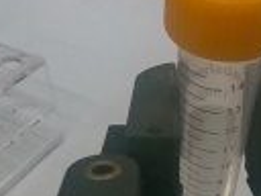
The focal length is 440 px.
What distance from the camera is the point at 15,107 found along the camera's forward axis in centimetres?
32.0

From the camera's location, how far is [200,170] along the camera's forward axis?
9.5 centimetres

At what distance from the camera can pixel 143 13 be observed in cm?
47.9

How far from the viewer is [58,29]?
465 mm

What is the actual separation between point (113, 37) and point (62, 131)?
14.1 centimetres

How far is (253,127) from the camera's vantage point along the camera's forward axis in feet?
0.307

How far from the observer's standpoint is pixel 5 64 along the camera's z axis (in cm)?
29.6

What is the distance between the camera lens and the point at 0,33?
0.465m

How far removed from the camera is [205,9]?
2.60 inches

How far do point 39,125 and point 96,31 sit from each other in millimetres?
148

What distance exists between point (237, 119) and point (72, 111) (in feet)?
0.930

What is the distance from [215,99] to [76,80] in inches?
12.52

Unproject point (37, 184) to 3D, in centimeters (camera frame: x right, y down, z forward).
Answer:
(-6.1, 5.8, 30.3)

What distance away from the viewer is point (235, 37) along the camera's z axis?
0.068 metres

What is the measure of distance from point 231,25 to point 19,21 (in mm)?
442

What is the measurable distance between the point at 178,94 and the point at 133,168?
22mm

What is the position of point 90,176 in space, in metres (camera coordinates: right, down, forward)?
(-0.006, 0.012, 0.071)

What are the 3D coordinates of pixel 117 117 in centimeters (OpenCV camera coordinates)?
(-0.9, 1.5, 34.9)
